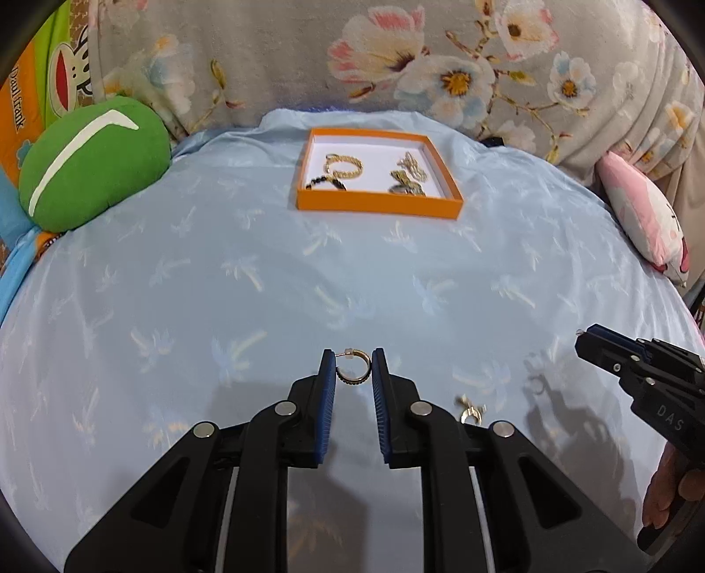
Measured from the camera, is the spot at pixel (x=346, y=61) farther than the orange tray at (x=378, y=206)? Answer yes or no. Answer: yes
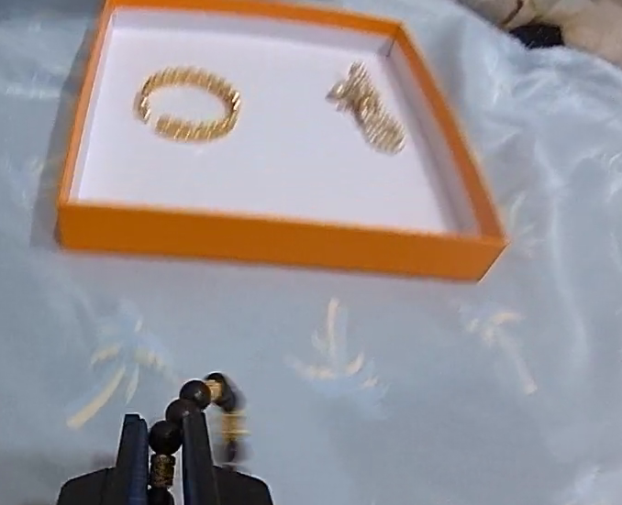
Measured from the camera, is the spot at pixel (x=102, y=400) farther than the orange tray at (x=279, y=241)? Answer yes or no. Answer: no
